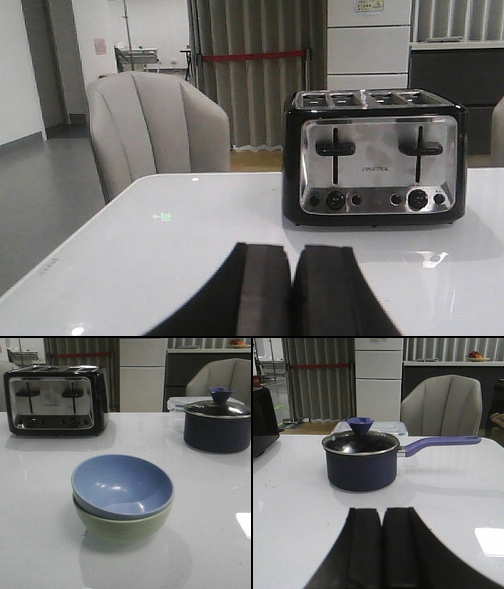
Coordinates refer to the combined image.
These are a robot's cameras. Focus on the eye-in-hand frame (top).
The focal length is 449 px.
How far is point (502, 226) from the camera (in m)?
0.653
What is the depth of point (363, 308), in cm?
8.8
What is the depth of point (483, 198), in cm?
76.5
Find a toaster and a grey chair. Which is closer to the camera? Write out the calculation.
Toaster: at (377, 156), depth ≈ 62.2 cm
Grey chair: at (155, 131), depth ≈ 162.0 cm
Comparison: 62.2 < 162.0
Answer: toaster
